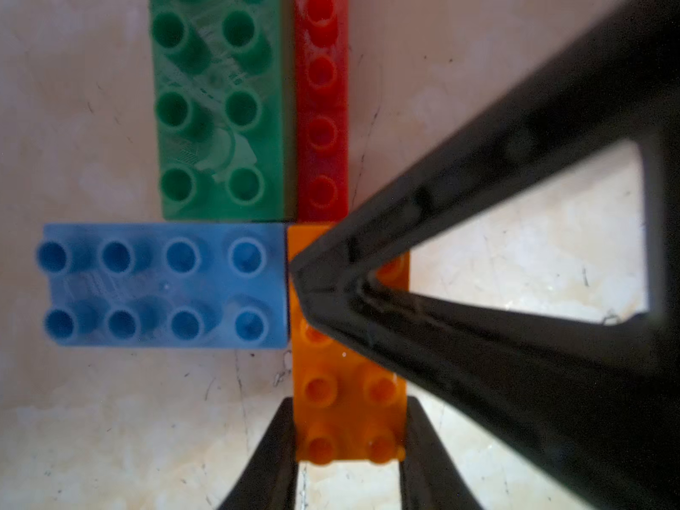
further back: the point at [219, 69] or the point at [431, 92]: The point at [431, 92].
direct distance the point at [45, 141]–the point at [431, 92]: 15 cm.
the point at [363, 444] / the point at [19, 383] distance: 15 cm.
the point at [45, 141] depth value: 11 cm.
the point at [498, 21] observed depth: 10 cm.
